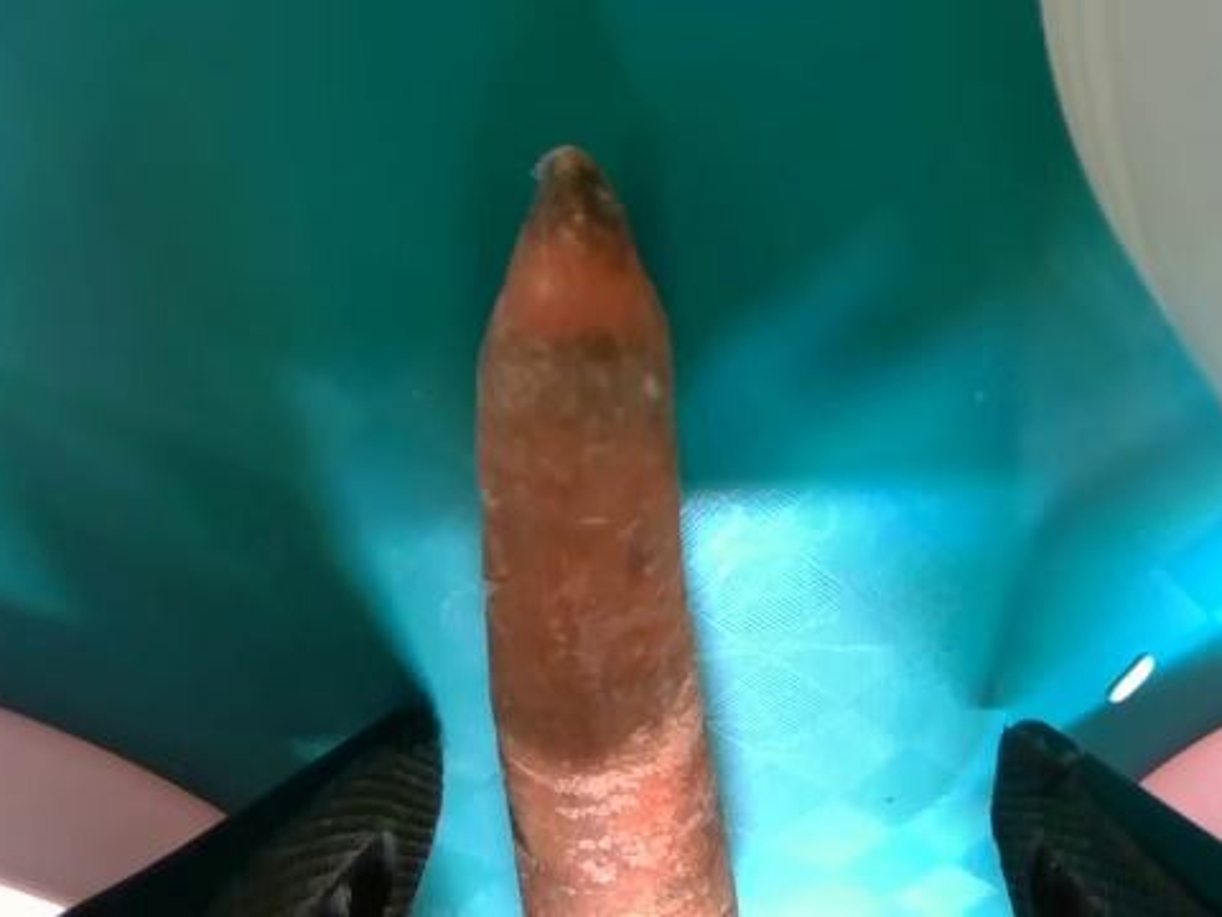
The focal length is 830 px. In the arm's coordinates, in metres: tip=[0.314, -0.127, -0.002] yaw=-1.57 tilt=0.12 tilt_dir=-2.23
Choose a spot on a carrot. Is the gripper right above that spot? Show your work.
Carrot: pixel (596, 689)
Where the gripper would land: (711, 753)
Offset right in the image ≈ -0.012 m
Offset up in the image ≈ 0.025 m
Image right, in the arm's axes = (cos(yaw), sin(yaw)) = (cos(-1.57), sin(-1.57)) = (0.001, -1.000)
Image up, in the arm's axes = (-sin(yaw), cos(yaw)) = (1.000, 0.001)
Move = offset right × image right + offset up × image up = -0.012 × (0.001, -1.000) + 0.025 × (1.000, 0.001) = (0.025, 0.012) m
Goal = tip + move = (0.314, -0.127) + (0.025, 0.012) = (0.339, -0.115) m
Length of the move = √(0.025² + 0.012²) = 0.028 m
Lined up (within 0.02 m)? 0.028 ≥ 0.02, so no
